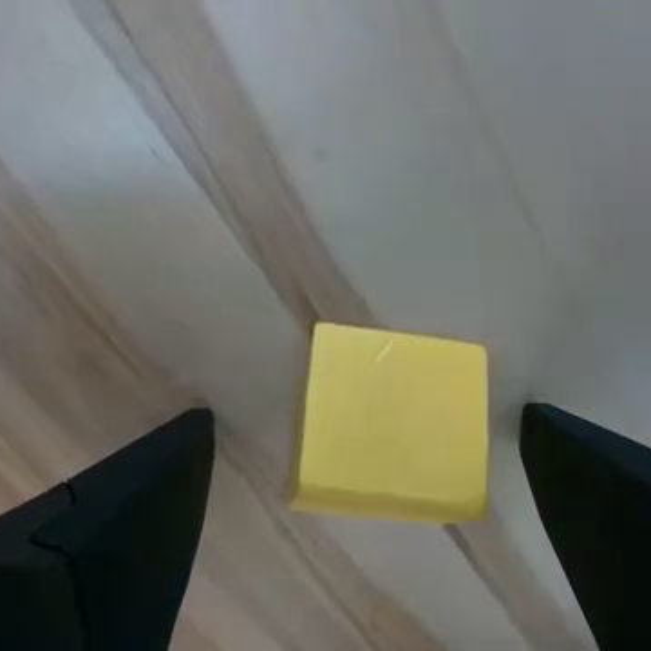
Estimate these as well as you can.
Q: Ignore everything else; how wide is the yellow cube seen at <391, 422>?
A: 33 millimeters.
Q: Depth to the yellow cube seen at <391, 422>, please.
A: 103 millimeters.
